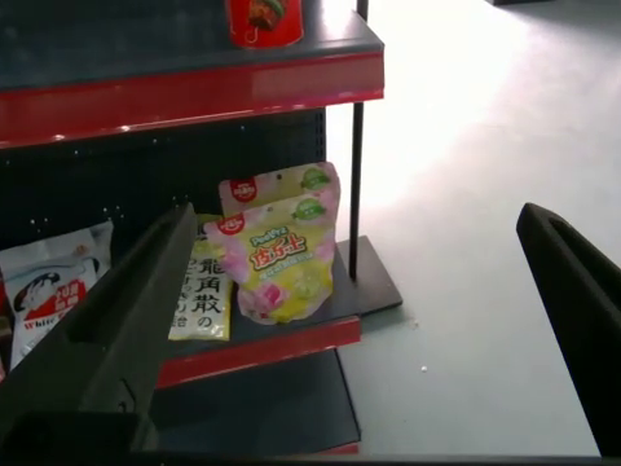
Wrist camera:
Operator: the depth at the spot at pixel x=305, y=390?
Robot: 1.00 m
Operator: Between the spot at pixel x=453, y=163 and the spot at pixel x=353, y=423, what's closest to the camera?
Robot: the spot at pixel x=353, y=423
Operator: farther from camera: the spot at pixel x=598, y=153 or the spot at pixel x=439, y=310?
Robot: the spot at pixel x=598, y=153
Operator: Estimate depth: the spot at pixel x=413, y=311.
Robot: 1.25 m
